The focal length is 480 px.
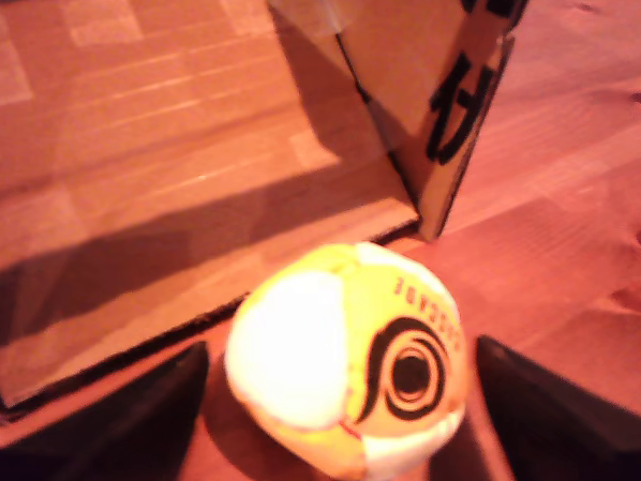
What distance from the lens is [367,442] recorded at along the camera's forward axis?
104mm

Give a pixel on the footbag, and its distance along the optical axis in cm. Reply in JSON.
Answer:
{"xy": [347, 361], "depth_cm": 10.5}

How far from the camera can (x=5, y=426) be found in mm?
131

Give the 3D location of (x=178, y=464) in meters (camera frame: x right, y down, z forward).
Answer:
(-0.032, 0.051, 0.109)

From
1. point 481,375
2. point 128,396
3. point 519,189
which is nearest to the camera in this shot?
point 128,396

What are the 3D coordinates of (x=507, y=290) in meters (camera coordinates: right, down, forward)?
(0.065, 0.018, 0.169)

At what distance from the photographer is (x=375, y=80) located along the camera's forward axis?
0.185m

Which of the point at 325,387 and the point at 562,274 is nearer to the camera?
the point at 325,387

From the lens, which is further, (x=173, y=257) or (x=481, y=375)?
(x=173, y=257)

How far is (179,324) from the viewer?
0.146m

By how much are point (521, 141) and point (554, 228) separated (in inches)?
2.03

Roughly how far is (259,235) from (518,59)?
190 millimetres

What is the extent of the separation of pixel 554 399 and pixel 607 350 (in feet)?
0.268

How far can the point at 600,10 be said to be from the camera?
1.022 feet

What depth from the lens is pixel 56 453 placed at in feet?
0.243

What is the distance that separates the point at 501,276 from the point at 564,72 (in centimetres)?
15.0

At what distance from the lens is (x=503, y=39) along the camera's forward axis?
4.96 inches

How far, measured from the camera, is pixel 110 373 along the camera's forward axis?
142 millimetres
